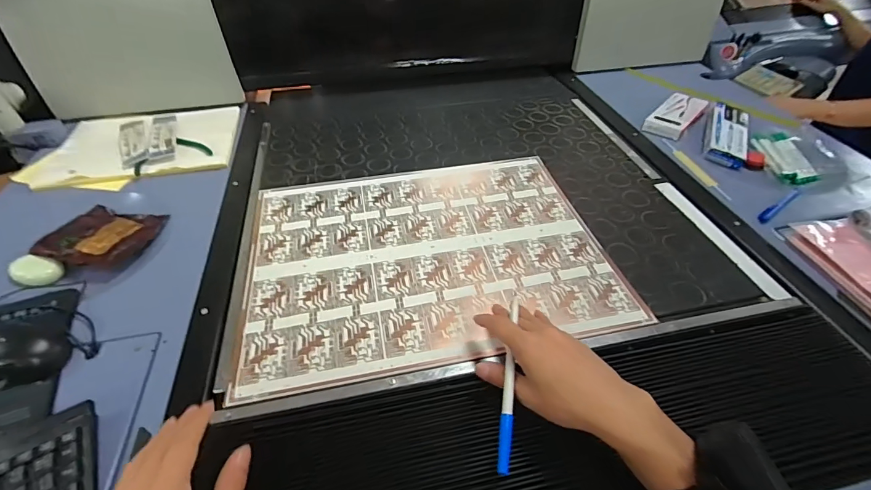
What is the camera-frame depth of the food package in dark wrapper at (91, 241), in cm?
62.0
